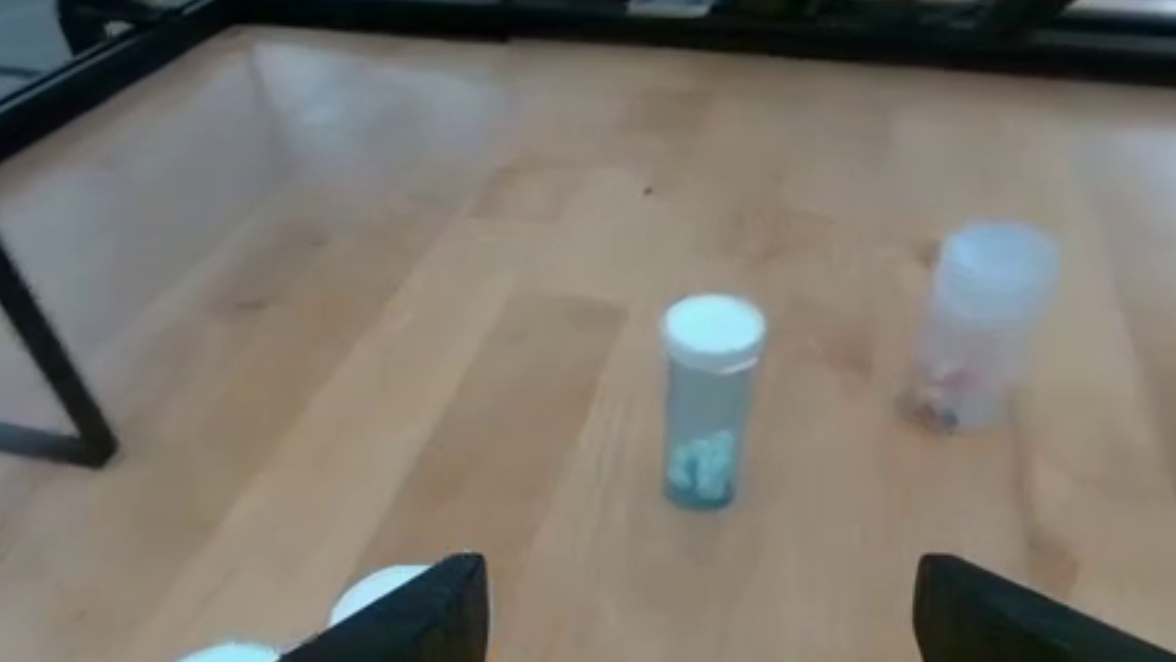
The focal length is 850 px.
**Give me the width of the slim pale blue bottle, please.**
Around 2.2 centimetres

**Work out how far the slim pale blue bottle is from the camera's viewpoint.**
Around 22.5 centimetres

